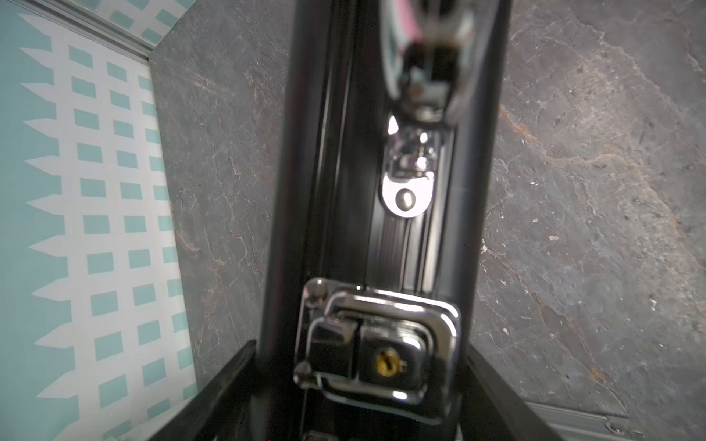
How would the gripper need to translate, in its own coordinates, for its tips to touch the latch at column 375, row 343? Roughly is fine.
right by 0 cm / up by 3 cm / back by 2 cm
